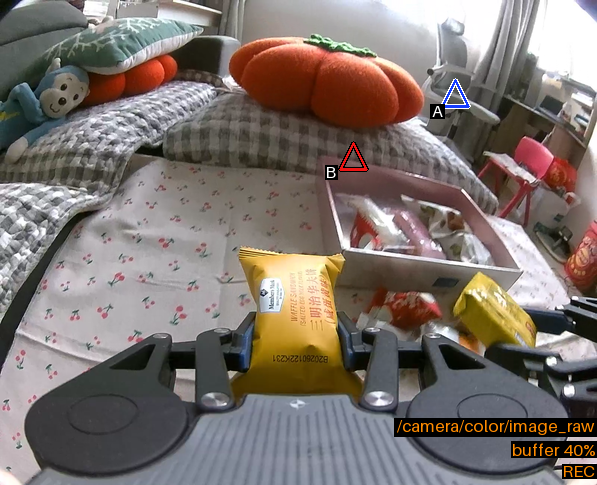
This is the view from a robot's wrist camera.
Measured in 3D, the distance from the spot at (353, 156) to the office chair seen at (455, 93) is 168.0 cm.
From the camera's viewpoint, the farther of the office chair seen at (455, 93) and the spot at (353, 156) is the office chair seen at (455, 93).
